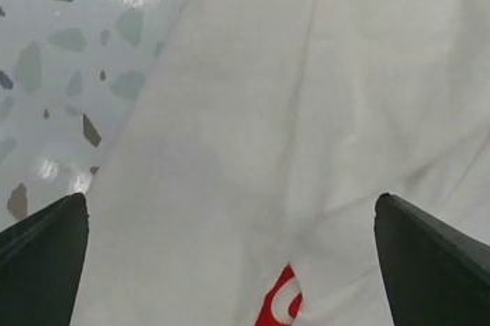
Tell me the along-axis distance from the gripper's tips to the cloth @ <404, 27>.
14.2 cm.
What lateral offset do the fingertips have to make up to be aligned with the cloth @ <404, 27>?
Right by 8.8 cm.
